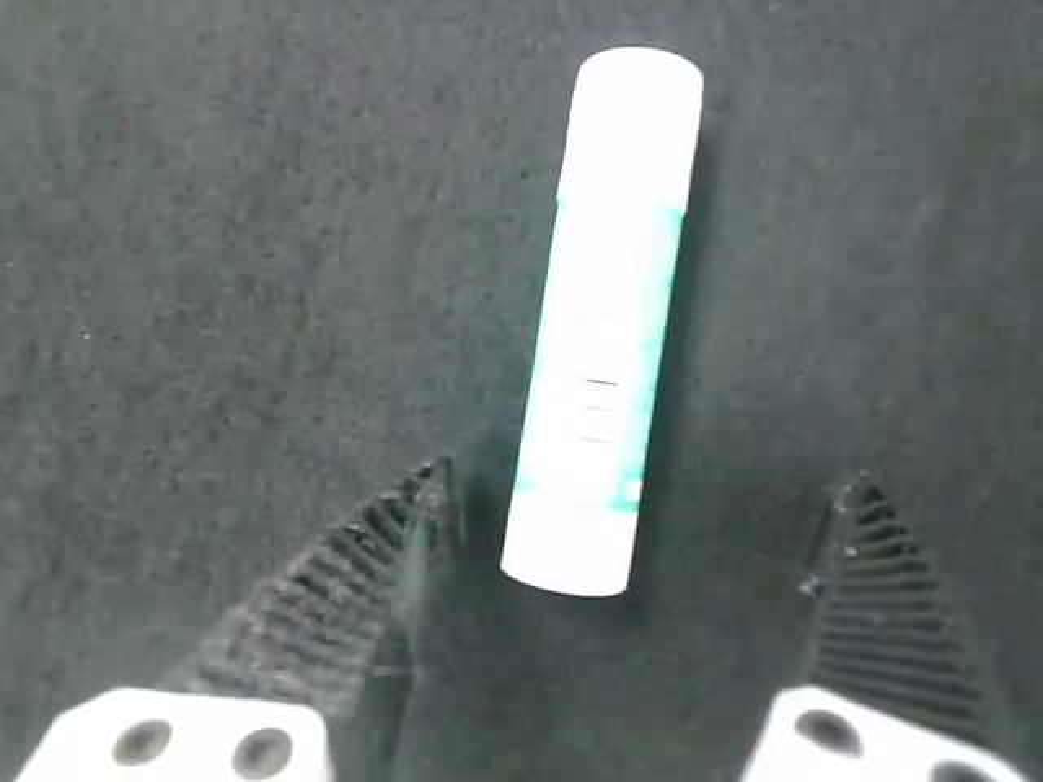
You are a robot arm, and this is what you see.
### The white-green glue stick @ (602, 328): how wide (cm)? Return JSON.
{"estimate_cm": 2.4}

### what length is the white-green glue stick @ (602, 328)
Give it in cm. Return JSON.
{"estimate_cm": 10.1}

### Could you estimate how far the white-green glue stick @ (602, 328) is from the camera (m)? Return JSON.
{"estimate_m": 0.134}

